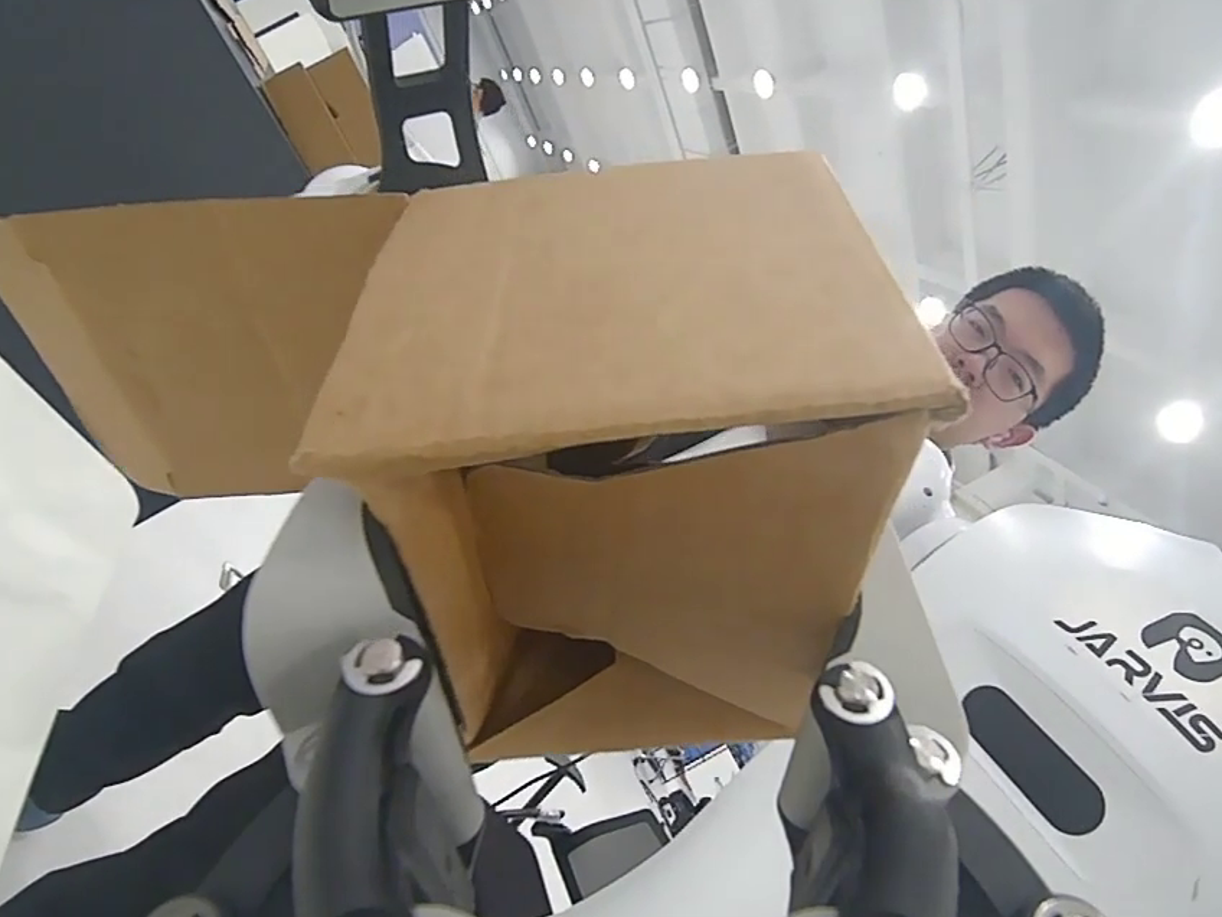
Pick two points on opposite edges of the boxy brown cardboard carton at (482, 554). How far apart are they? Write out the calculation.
Physical size ≈ 10.3 cm
Opposite edges: (454, 189), (499, 756)
Size in pixels = √((499 - 454)² + (756 - 189)²) = 569 px
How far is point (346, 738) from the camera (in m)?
0.076
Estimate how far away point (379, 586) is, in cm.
9.2
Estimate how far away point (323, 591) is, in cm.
9.0
